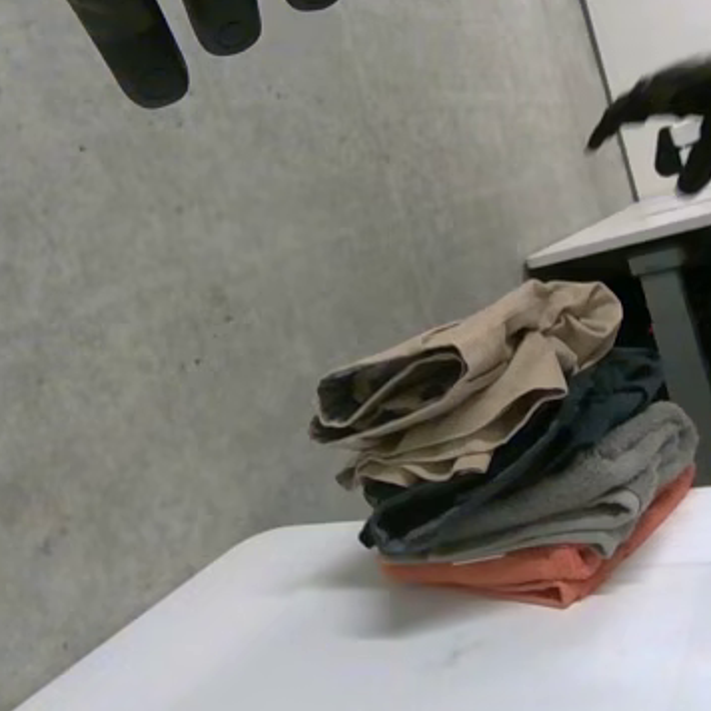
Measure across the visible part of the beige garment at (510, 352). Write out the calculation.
Real span ~ 24.8 cm
Opposite edges: (321, 441), (618, 302)
Span in pixels = sqrt((618 - 321)**2 + (441 - 302)**2) = 328 px
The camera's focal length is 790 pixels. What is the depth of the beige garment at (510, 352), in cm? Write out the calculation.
Distance from the camera = focal length * real span / span in pixels = 790 * 24.8 / 328 = 59.7 cm
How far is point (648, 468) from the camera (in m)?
0.549
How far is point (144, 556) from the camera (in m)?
0.781
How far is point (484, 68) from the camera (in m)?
1.816
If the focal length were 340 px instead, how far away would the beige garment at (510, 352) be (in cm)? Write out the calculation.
Distance from the camera = focal length * real span / span in pixels = 340 * 24.8 / 328 = 25.7 cm
